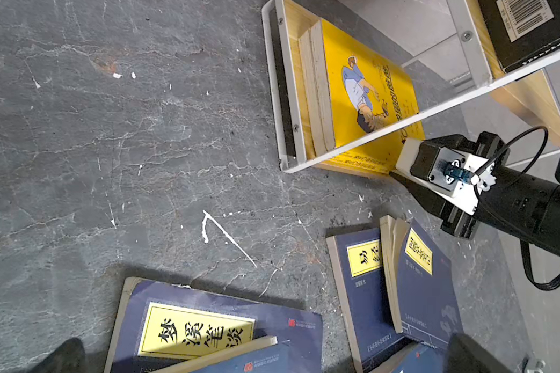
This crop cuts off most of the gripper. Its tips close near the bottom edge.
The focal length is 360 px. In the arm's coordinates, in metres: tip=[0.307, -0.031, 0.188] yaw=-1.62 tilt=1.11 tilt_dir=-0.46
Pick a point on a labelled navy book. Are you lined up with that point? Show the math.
Labelled navy book: at (416, 267)
Spot straight below the gripper: (78, 366)
Offset right in the image: about 0.373 m
Offset up in the image: about 0.100 m
Image right, in the arm's axes = (cos(yaw), sin(yaw)) = (cos(-1.62), sin(-1.62)) = (-0.049, -0.999)
Image up, in the arm's axes = (-sin(yaw), cos(yaw)) = (0.999, -0.049)
Move = offset right * image right + offset up * image up = 0.373 * (-0.049, -0.999) + 0.100 * (0.999, -0.049) = (0.082, -0.378) m
New position = tip + move = (0.307, -0.031) + (0.082, -0.378) = (0.389, -0.409) m
Length of the move = sqrt(0.082^2 + (-0.378)^2) = 0.387 m
Lined up (within 0.02 m)? 0.387 >= 0.02, so no
